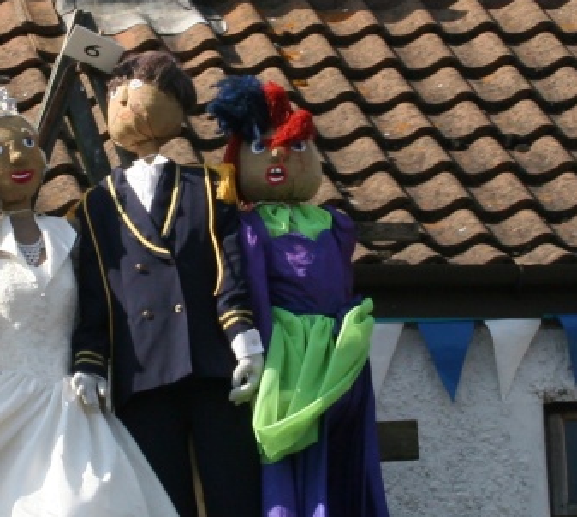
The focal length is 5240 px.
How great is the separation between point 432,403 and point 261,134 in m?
2.35

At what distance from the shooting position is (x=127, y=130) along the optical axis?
54.0 feet

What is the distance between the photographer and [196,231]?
16.0 m

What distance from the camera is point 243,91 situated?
16.5 m

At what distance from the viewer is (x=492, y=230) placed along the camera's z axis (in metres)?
19.0

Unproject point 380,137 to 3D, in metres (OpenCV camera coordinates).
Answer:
(0.35, -0.46, 20.15)

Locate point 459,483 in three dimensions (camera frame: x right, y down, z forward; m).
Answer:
(0.60, 0.79, 18.48)

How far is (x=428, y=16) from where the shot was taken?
21958mm

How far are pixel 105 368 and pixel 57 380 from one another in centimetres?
16

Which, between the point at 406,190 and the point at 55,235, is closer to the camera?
the point at 55,235

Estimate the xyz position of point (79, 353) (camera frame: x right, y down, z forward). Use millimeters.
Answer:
(-626, 285, 15694)

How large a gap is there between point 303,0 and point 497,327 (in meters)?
3.97

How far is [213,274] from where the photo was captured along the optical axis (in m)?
15.9

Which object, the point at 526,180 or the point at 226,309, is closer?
the point at 226,309

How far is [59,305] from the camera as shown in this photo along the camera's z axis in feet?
51.9

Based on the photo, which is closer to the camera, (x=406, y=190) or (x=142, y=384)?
(x=142, y=384)

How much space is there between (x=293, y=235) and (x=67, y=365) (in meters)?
0.91

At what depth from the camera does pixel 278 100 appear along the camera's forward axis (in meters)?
16.6

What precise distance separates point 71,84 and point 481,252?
7.28 feet

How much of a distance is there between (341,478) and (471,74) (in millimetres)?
5562

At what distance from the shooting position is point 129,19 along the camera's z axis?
70.6 ft
